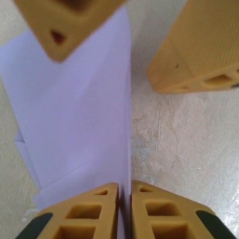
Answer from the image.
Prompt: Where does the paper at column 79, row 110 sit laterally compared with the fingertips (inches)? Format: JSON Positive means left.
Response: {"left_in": 1.2}

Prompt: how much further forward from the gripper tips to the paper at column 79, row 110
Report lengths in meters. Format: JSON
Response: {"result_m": 0.050}

